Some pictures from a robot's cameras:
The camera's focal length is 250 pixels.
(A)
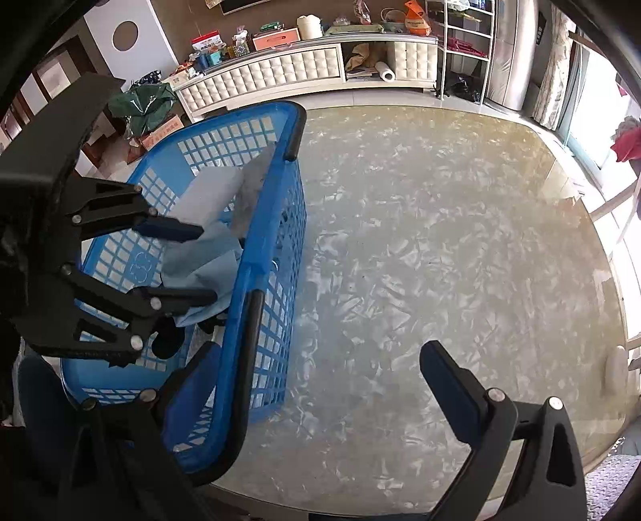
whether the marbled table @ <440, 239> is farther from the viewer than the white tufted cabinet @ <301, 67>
no
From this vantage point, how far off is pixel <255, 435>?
0.170 metres
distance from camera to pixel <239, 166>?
0.219 metres
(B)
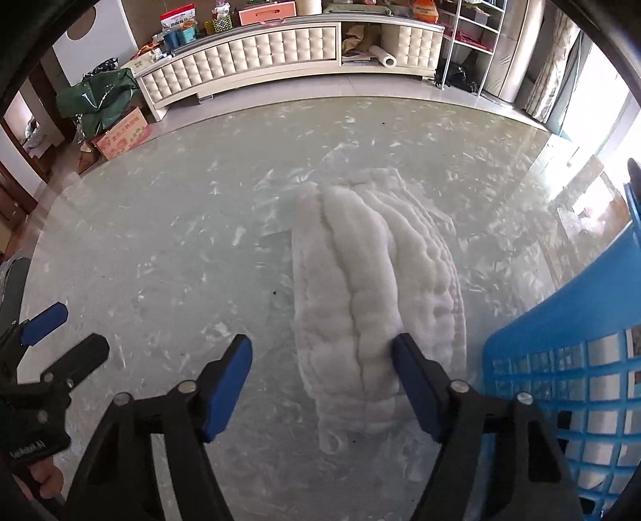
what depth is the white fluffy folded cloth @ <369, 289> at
0.123 metres
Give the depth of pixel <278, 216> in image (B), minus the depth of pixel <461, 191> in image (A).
-0.084 metres
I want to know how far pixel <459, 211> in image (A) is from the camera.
0.235 metres
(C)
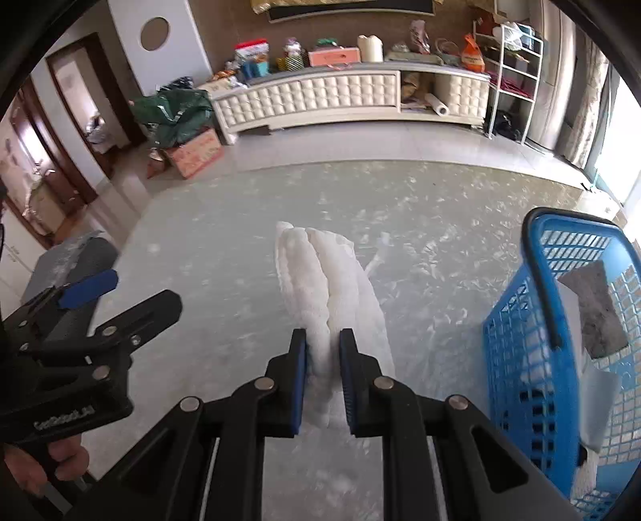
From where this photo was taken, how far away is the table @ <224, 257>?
0.315 metres
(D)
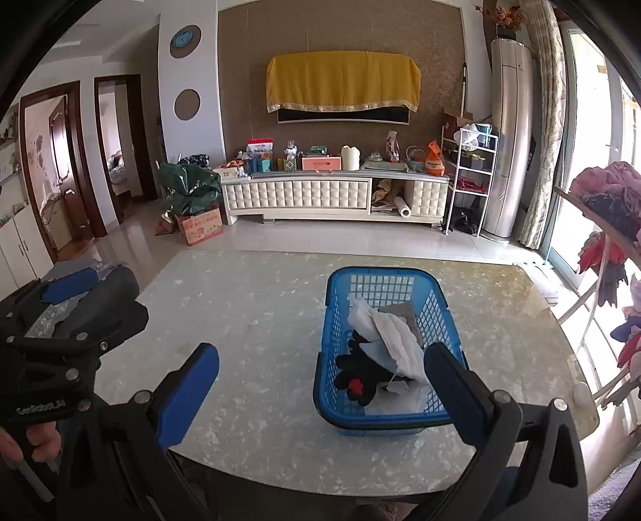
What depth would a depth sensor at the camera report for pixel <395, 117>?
1.477 metres
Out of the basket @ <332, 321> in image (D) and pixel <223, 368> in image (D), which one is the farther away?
pixel <223, 368> in image (D)
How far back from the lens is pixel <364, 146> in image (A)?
0.306 metres
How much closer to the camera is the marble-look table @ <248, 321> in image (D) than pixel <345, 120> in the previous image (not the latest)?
0.772 metres
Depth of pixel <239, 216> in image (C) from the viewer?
0.354 metres
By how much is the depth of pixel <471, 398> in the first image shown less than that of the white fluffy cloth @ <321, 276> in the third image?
0.079 metres
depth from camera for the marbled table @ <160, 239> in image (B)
0.162 metres
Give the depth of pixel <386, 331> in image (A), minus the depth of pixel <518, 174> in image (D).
-1.051 metres
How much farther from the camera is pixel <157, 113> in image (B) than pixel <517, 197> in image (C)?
0.646 metres
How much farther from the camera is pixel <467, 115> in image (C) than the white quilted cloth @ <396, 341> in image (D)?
0.772 metres
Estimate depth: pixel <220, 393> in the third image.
0.219 metres
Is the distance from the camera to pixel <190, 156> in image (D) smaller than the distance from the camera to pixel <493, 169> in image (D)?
no
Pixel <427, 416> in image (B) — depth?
0.070 metres
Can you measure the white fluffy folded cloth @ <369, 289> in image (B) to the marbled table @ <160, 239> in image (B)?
0.160 metres
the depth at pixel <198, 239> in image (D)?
1.588 metres
